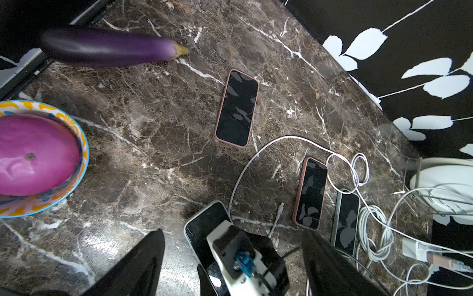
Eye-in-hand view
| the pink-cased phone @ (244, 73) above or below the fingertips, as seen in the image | Above |
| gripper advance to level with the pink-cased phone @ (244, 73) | 341 mm |
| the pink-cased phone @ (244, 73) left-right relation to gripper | Right |
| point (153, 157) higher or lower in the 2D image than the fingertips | Higher |
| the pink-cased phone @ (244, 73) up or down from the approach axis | Up |
